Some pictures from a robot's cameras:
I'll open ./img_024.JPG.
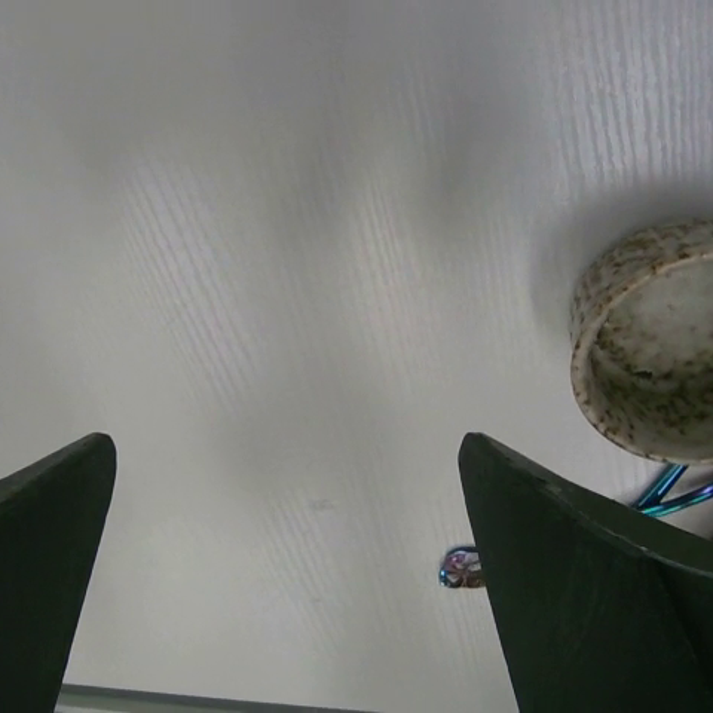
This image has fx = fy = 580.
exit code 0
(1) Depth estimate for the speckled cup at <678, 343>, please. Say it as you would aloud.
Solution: One hundred ninety-six millimetres.
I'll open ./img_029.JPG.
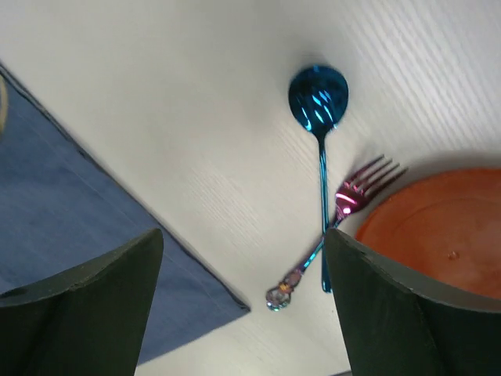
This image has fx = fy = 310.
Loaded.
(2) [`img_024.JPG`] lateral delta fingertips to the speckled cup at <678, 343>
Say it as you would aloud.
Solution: Right: one hundred thirty-two millimetres.
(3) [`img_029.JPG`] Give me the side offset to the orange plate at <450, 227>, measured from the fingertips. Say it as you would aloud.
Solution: Right: one hundred sixty-one millimetres.
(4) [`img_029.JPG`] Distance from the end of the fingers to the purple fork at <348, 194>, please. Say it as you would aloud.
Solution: One hundred twenty-four millimetres.
